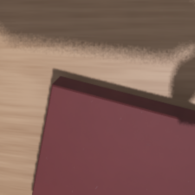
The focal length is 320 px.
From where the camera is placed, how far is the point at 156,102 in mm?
199

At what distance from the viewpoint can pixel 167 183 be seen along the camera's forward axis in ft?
0.65

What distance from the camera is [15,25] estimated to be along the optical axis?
20.1 centimetres

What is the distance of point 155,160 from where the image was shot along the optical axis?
0.635 feet

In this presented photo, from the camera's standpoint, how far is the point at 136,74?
20.0 centimetres

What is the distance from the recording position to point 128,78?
0.661 ft

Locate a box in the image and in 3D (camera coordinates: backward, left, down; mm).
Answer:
(143, 172), at (-197, -26, 42)
